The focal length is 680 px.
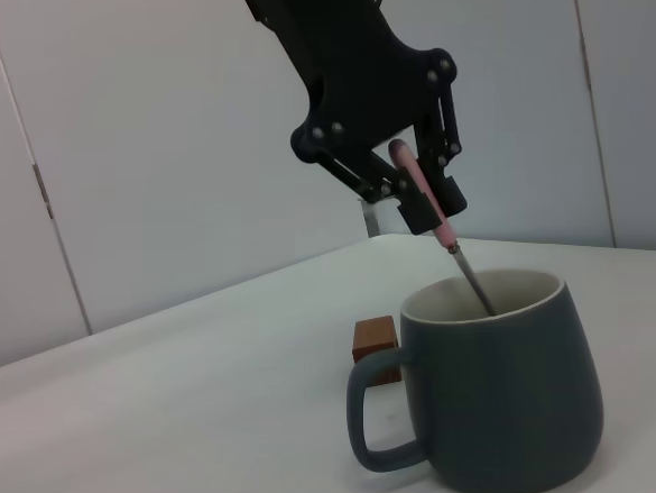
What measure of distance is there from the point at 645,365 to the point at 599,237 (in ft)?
0.980

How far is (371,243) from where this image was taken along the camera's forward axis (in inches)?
38.72

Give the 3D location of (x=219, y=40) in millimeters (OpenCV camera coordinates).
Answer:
(-138, -261, 875)

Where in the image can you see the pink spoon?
(445,233)

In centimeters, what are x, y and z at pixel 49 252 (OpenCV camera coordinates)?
(-32.7, 0.7, 81.1)

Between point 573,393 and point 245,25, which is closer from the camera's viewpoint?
point 573,393

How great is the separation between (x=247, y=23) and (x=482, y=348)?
0.701 meters

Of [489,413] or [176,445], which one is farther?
[176,445]

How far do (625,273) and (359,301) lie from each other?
253 millimetres

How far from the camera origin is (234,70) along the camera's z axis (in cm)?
88.8

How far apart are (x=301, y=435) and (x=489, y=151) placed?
0.462 metres

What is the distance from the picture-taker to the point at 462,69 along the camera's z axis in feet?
2.526

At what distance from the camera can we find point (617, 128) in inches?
24.76

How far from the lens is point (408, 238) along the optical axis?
3.112ft

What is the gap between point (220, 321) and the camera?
2.460 ft

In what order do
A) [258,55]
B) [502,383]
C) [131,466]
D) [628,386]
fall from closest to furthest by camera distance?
[502,383]
[628,386]
[131,466]
[258,55]

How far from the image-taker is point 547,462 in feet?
0.995

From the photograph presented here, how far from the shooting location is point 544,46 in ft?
2.190
